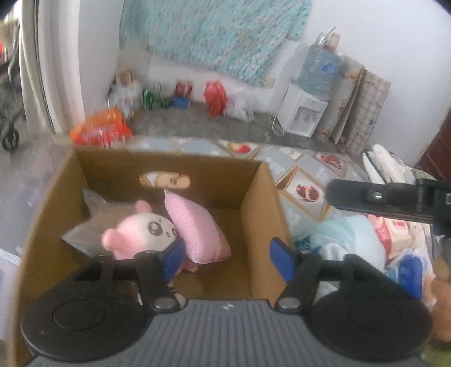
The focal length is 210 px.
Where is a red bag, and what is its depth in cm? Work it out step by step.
Pixel: (215, 94)
Edge pixels: (205, 100), (226, 95)
Span in the image = sqrt((226 - 205)^2 + (100 - 95)^2) = 22 px
Actual span ≈ 16.5 cm
Depth = focal length * actual span / span in the image = 210 * 16.5 / 22 = 157.5 cm
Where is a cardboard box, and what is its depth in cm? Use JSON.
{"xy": [237, 190], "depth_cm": 34.7}
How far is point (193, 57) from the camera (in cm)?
139.6
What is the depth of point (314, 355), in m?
0.037
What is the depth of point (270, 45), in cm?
131.1
